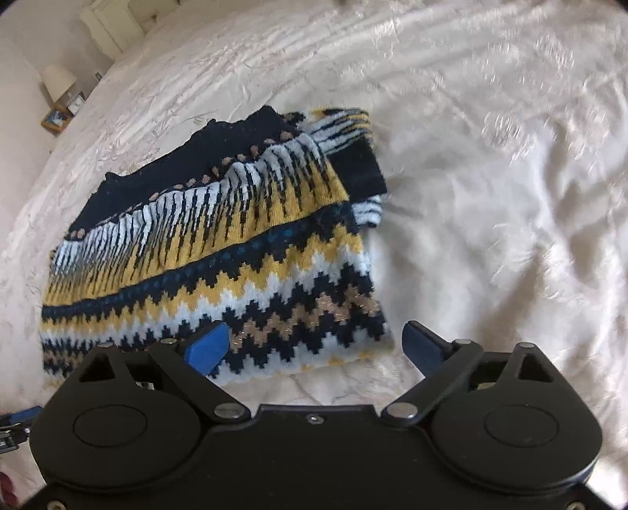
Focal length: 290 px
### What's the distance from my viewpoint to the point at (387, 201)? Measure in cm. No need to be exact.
It's roughly 19 cm from the lens.

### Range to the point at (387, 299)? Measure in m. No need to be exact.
It's 0.16 m away.

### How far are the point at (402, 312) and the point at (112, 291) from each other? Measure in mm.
Roughly 235 mm.

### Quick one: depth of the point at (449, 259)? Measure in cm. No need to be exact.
It's roughly 16 cm from the lens.

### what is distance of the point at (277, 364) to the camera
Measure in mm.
Around 147 mm.

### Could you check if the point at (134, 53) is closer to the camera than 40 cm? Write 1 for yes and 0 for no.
0

